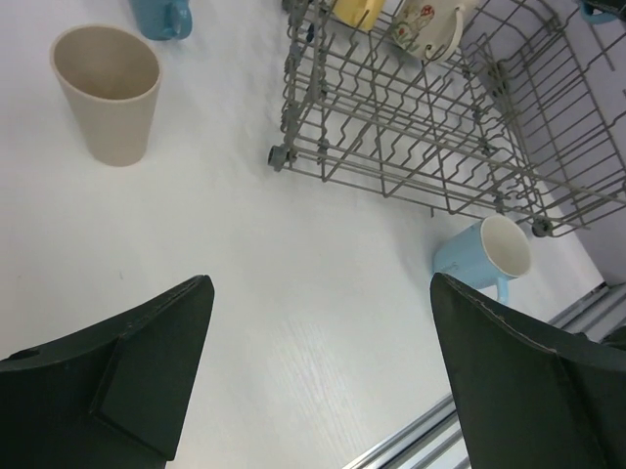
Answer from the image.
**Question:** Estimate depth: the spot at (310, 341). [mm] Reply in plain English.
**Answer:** It's about 439 mm away.

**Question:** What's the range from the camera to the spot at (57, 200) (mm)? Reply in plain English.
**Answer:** Somewhere near 392 mm.

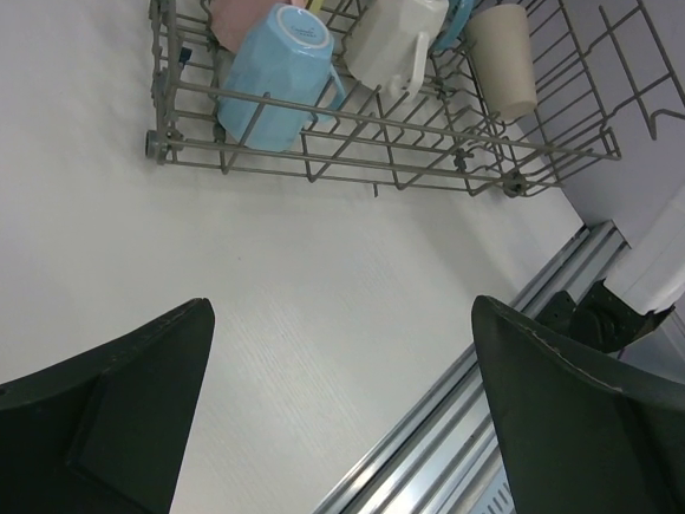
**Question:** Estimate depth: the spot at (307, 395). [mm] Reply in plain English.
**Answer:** It's about 438 mm away.

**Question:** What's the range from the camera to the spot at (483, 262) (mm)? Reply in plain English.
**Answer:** Somewhere near 602 mm.

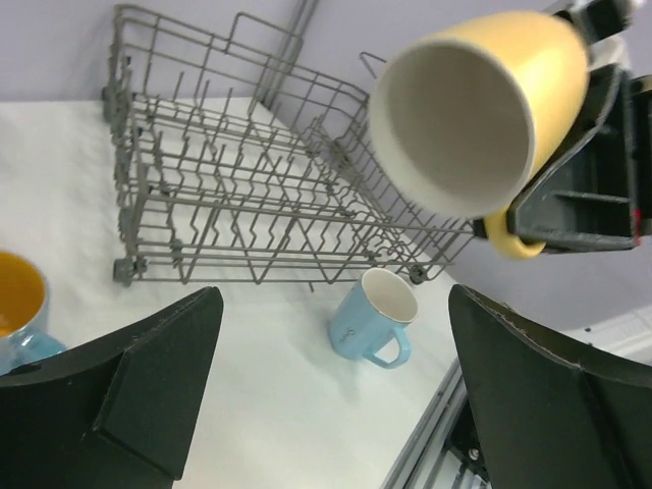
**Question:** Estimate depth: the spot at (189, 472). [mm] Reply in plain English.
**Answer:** It's about 352 mm away.

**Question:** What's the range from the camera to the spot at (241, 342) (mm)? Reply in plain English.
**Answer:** Somewhere near 470 mm.

